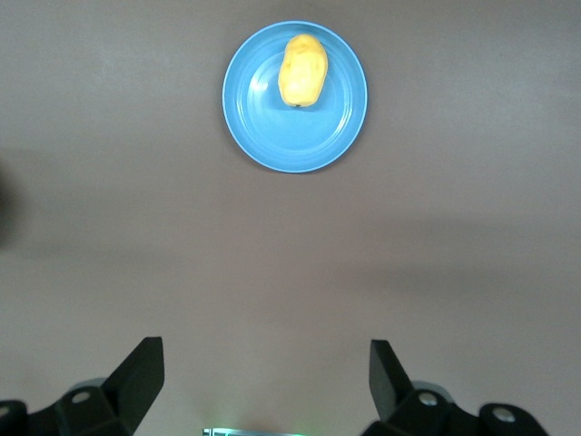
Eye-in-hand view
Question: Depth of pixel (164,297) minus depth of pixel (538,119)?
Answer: 82mm

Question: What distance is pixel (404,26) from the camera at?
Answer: 477mm

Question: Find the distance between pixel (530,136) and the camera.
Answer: 507mm

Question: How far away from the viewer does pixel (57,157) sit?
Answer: 531mm

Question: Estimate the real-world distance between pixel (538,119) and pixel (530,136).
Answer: 26mm

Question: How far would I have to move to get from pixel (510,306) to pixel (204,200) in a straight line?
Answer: 524mm

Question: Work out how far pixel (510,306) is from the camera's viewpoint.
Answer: 572mm

